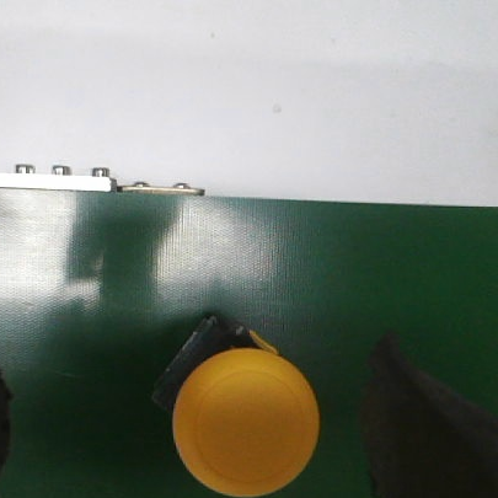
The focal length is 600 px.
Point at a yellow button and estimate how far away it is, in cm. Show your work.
Pixel: (247, 415)
Endpoints: (246, 348), (246, 496)
Apparent size = 496 - 348 = 148 px
True size ≈ 3.8 cm
Distance from the camera = focal length * true size / apparent size = 600 * 3.8 / 148 = 15.4 cm
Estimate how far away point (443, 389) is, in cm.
10.2
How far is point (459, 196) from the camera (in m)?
0.30
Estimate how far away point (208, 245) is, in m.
0.23
